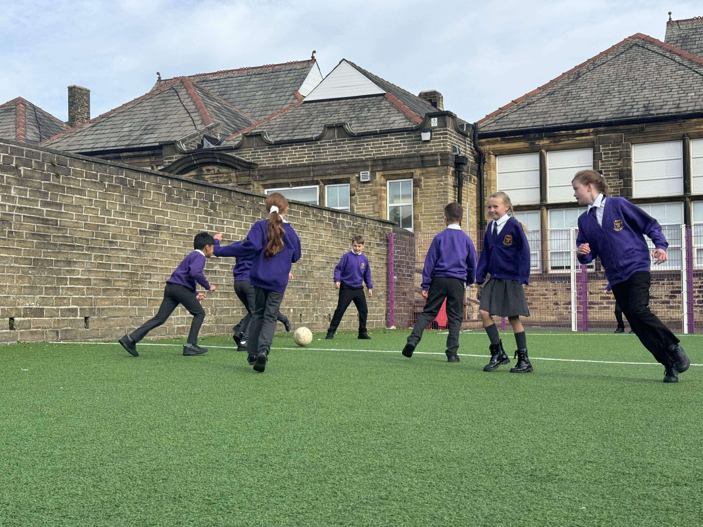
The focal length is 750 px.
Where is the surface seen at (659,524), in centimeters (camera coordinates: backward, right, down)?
(-263, 108, 91)

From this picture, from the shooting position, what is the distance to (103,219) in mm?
11430

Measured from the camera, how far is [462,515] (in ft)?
8.96

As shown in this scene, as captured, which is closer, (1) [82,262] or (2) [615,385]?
(2) [615,385]

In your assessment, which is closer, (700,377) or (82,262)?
(700,377)

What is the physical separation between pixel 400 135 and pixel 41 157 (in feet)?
46.9

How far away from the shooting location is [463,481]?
318 centimetres

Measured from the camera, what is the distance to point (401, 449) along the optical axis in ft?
12.4

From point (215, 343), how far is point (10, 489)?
8.44 m

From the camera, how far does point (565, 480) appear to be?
3193mm

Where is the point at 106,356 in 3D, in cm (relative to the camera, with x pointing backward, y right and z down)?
(-852, -277, 106)

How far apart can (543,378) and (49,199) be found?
7.38m

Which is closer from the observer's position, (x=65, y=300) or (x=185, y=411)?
(x=185, y=411)

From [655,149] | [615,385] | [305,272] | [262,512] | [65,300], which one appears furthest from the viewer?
[655,149]

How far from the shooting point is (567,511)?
9.10 feet

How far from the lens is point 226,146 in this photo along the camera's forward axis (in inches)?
1008

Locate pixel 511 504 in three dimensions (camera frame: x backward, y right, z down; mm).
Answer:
(-2859, 607, 916)

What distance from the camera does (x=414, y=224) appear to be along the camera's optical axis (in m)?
23.1

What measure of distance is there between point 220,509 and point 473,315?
61.7ft

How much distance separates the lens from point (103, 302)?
37.0ft

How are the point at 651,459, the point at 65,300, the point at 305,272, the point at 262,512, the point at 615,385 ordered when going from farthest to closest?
the point at 305,272 → the point at 65,300 → the point at 615,385 → the point at 651,459 → the point at 262,512

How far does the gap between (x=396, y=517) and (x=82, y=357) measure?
6.53 m

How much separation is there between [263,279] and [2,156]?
492cm
